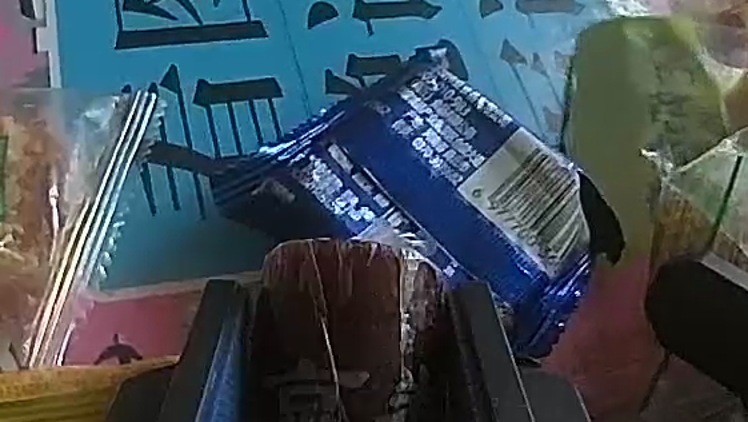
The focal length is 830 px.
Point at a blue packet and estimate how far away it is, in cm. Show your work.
Pixel: (420, 166)
Edges: (304, 124), (591, 262)
Span in the image = √((591 - 304)² + (262 - 124)²) = 318 px
Physical span ≈ 6.4 cm
Depth = focal length × physical span / span in the image = 830 × 6.4 / 318 = 16.7 cm
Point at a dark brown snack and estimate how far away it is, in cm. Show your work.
Pixel: (354, 315)
Edges: (255, 342), (436, 351)
Span in the image = √((436 - 255)² + (351 - 342)²) = 181 px
Physical span ≈ 2.5 cm
Depth = focal length × physical span / span in the image = 830 × 2.5 / 181 = 11.5 cm
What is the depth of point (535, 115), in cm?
20.9
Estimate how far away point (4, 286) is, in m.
0.124
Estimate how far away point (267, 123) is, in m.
0.187
